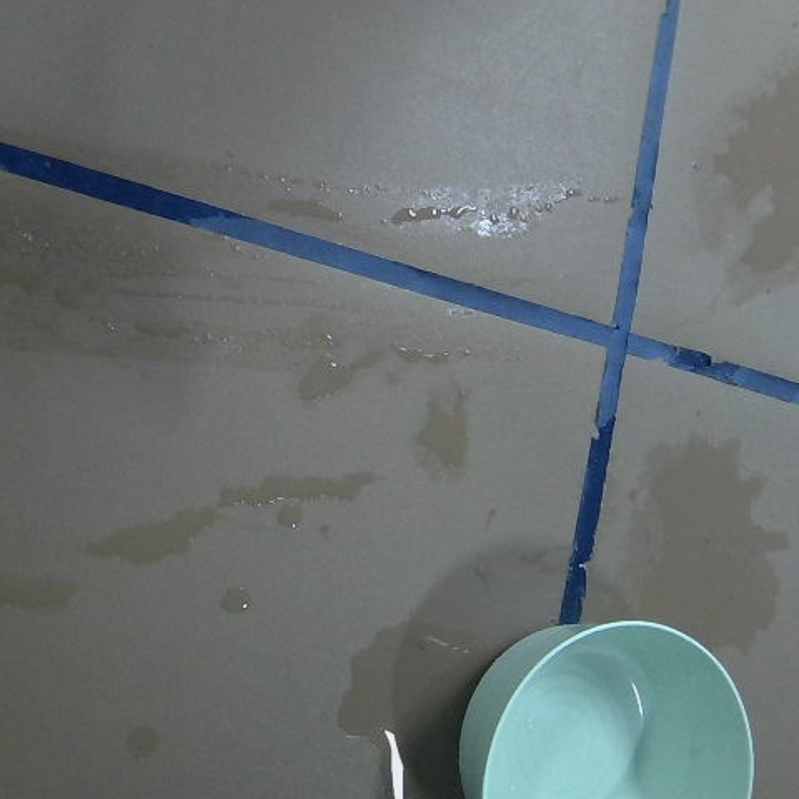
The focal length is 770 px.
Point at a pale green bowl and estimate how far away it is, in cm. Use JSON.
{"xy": [621, 708], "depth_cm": 33.2}
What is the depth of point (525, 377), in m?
0.334
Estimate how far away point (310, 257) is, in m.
0.308
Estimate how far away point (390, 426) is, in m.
0.315
